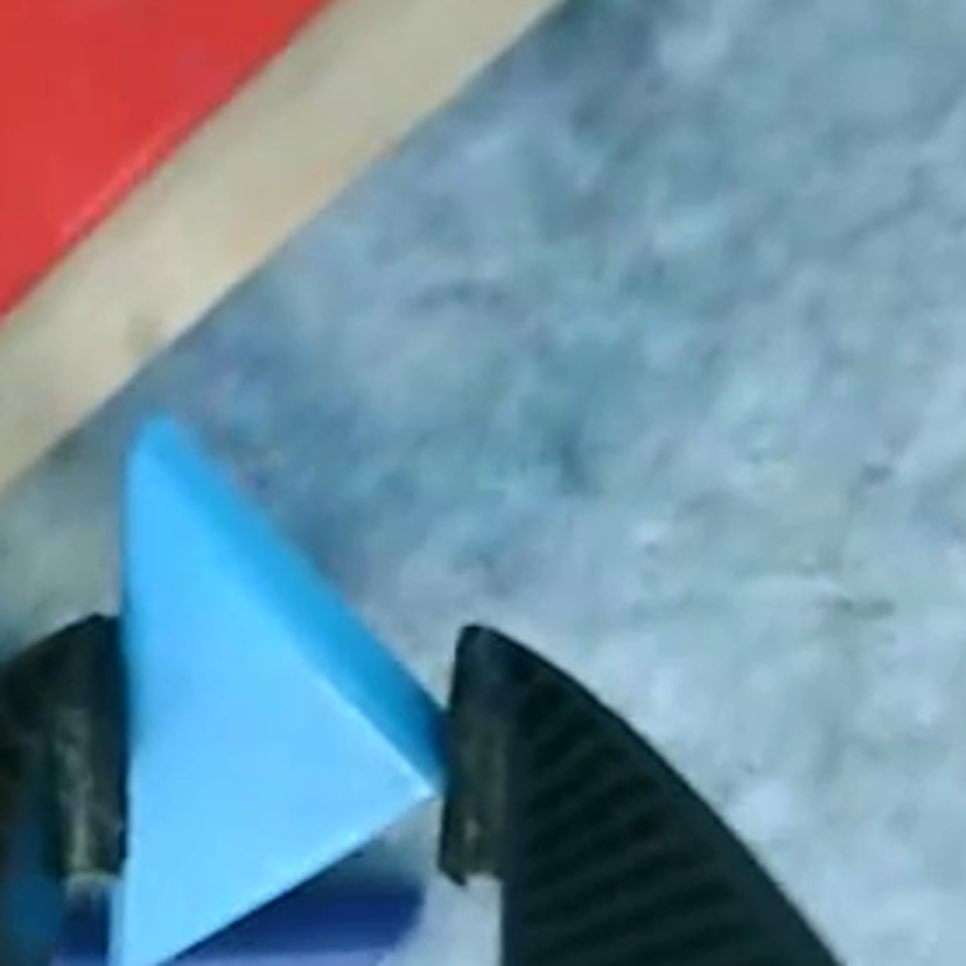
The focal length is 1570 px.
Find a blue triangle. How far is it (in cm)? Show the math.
Pixel: (281, 729)
Edge pixels: (129, 701), (434, 709)
Apparent size = sqrt((434 - 129)^2 + (709 - 701)^2) = 305 px
Real size: about 2.2 cm
Distance from the camera = focal length * real size / apparent size = 1570 * 2.2 / 305 = 11.3 cm
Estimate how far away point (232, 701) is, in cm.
11.4
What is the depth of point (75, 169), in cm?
10.3
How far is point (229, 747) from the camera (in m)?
0.115
